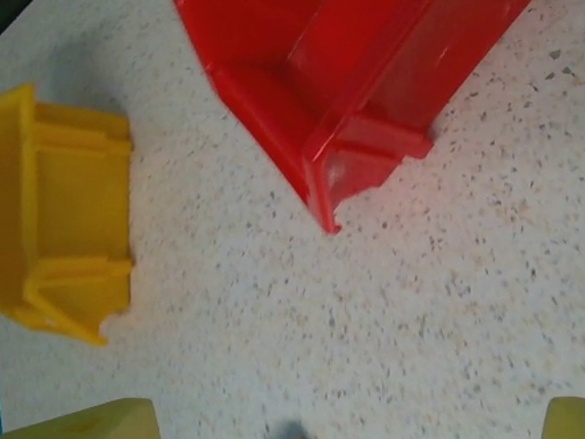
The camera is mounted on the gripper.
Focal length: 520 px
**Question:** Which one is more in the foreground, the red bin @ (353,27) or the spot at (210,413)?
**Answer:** the red bin @ (353,27)

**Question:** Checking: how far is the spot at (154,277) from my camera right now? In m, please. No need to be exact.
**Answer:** 0.39 meters

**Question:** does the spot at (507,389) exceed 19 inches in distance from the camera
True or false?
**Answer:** false

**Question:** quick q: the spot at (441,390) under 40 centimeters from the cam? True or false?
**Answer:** true

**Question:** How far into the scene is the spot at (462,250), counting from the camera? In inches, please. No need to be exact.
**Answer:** 9 inches

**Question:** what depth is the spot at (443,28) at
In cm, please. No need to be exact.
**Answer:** 19 centimeters

